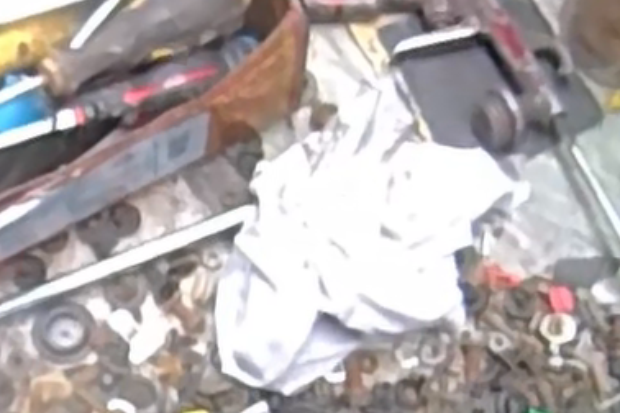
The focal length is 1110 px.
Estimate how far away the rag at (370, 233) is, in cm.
55.9
